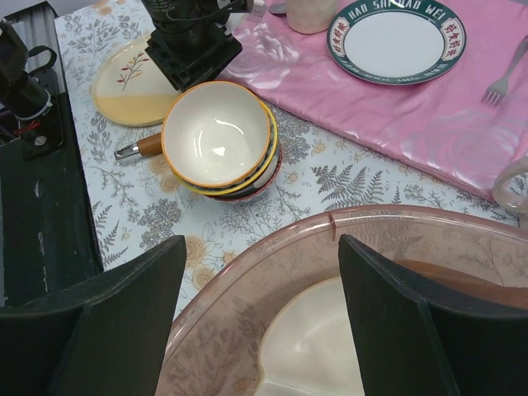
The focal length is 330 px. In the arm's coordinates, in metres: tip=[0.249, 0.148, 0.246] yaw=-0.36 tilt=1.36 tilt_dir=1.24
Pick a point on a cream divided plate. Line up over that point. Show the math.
Cream divided plate: pixel (307, 355)
Spot straight below the gripper: (284, 308)
Offset right in the picture ≈ 0.019 m
Offset up in the picture ≈ -0.039 m
Picture right, in the arm's axes = (cos(yaw), sin(yaw)) = (cos(-0.36), sin(-0.36)) = (0.936, -0.352)
Picture up, in the arm's axes = (-sin(yaw), cos(yaw)) = (0.352, 0.936)
Move = offset right × picture right + offset up × picture up = 0.019 × (0.936, -0.352) + (-0.039) × (0.352, 0.936) = (0.004, -0.043) m
Target = tip + move = (0.249, 0.148) + (0.004, -0.043) = (0.253, 0.105) m
Length of the move = √(0.004² + (-0.043)²) = 0.043 m
Lined up before moving (within 0.02 m)? 0.043 ≥ 0.02, so no
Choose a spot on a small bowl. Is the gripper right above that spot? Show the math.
Small bowl: pixel (215, 131)
Spot straight below the gripper: (284, 308)
Offset right in the picture ≈ -0.068 m
Offset up in the picture ≈ 0.182 m
Picture right, in the arm's axes = (cos(yaw), sin(yaw)) = (cos(-0.36), sin(-0.36)) = (0.936, -0.352)
Picture up, in the arm's axes = (-sin(yaw), cos(yaw)) = (0.352, 0.936)
Move = offset right × picture right + offset up × picture up = -0.068 × (0.936, -0.352) + 0.182 × (0.352, 0.936) = (0.000, 0.194) m
Target = tip + move = (0.249, 0.148) + (0.000, 0.194) = (0.249, 0.342) m
Length of the move = √(0.000² + 0.194²) = 0.194 m
Lined up (within 0.02 m)? 0.194 ≥ 0.02, so no
